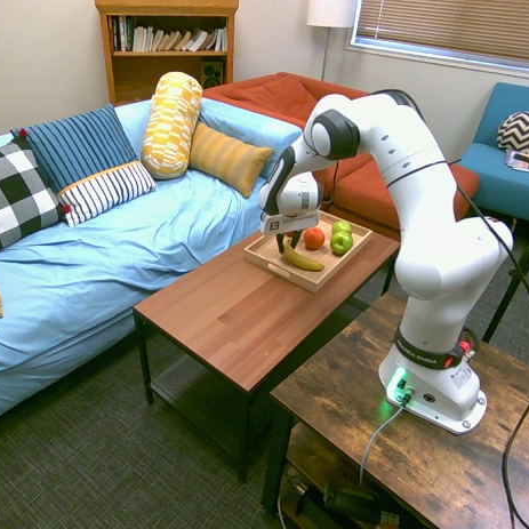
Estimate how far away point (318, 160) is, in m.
1.100
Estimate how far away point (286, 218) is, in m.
1.444
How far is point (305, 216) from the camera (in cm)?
146.3
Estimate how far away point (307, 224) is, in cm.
148.3
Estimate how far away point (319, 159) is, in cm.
109.7
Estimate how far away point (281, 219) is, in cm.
144.1
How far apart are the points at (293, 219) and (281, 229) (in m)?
0.047
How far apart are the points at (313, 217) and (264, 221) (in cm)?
17.0
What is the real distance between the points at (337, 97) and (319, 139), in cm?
10.4
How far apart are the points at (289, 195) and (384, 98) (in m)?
0.410
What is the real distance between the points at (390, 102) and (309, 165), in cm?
26.1
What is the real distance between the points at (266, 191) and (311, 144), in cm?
22.4
